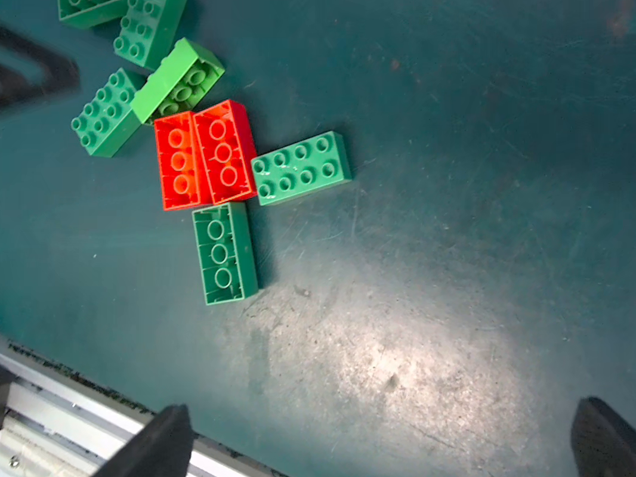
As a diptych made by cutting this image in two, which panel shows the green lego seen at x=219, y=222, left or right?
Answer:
left
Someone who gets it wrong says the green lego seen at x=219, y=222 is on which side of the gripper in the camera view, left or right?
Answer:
right
